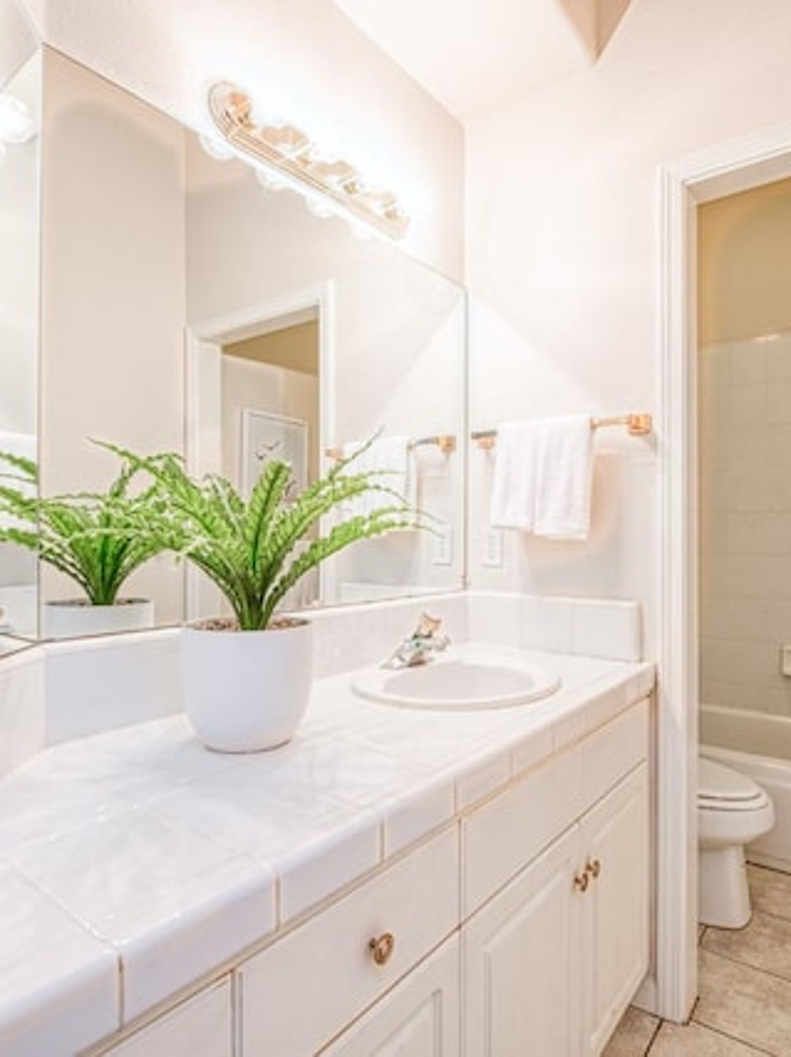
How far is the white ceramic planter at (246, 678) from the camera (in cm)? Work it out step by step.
Edge pixels: (224, 621), (224, 754)
True size ≈ 18.5 cm
Apparent size = 754 - 621 = 133 px
Focal length ≈ 640 px
Distance from the camera = focal length * true size / apparent size = 640 * 18.5 / 133 = 89.0 cm
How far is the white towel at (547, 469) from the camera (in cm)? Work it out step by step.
Edge pixels: (544, 418), (544, 538)
True size ≈ 30.6 cm
Apparent size = 538 - 418 = 120 px
Distance from the camera = focal length * true size / apparent size = 640 * 30.6 / 120 = 163.2 cm
